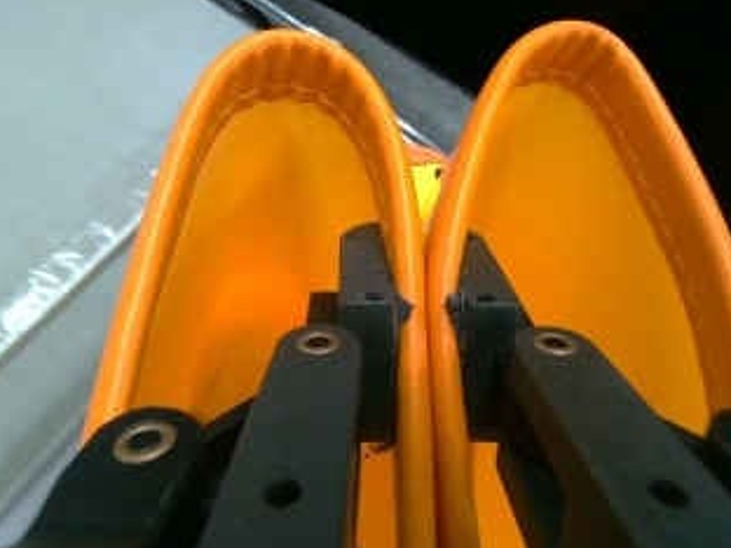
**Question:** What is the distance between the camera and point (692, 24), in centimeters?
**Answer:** About 98.5 centimeters.

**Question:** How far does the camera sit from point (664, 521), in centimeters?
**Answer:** Somewhere near 4.8 centimeters.

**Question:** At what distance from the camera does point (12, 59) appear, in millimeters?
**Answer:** Roughly 509 millimeters from the viewpoint.

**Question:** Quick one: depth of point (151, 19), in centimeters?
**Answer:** The camera is 57.8 centimeters from point (151, 19).

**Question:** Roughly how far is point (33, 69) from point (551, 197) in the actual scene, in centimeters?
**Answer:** roughly 54.9 centimeters

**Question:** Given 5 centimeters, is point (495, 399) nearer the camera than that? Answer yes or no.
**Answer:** no

